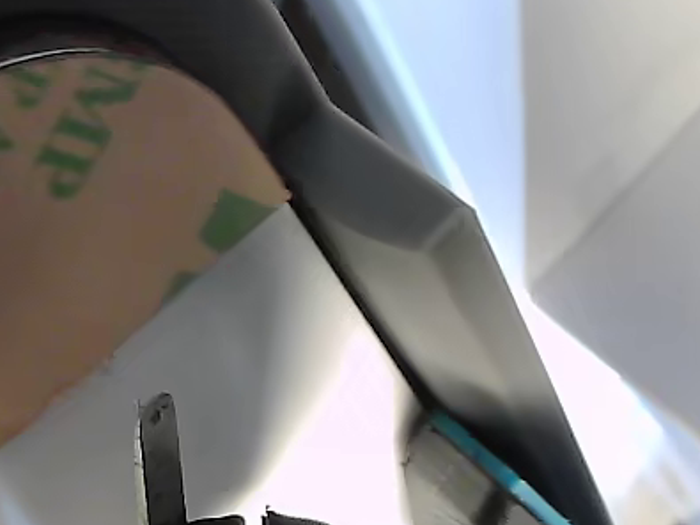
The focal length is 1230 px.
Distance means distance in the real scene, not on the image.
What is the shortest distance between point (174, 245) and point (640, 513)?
0.385m

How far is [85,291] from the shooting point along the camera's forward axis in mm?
108

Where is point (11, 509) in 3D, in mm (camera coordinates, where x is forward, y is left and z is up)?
(117, 34, -25)

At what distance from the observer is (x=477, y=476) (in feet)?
0.430

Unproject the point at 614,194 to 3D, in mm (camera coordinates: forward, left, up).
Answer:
(342, -75, 20)

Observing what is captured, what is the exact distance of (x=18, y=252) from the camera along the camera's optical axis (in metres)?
0.100

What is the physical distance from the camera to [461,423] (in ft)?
0.483

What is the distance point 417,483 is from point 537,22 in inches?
6.56

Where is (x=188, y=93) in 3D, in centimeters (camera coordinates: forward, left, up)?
(10.3, 1.4, 1.4)

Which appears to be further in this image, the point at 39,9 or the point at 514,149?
the point at 514,149

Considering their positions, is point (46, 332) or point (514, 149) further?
point (514, 149)

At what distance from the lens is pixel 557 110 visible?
1.008 feet

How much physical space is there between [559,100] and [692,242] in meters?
0.060

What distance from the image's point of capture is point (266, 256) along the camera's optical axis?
121mm

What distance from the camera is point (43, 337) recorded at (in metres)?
0.108

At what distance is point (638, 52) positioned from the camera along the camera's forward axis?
1.035 feet

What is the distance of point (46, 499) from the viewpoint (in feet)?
0.392

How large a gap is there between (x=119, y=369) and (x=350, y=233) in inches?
1.01

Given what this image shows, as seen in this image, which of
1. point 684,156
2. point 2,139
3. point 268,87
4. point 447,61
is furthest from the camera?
point 684,156

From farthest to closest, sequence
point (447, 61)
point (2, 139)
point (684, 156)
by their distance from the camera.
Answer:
1. point (684, 156)
2. point (447, 61)
3. point (2, 139)

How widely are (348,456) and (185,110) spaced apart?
5.8 cm

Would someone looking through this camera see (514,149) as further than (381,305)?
Yes
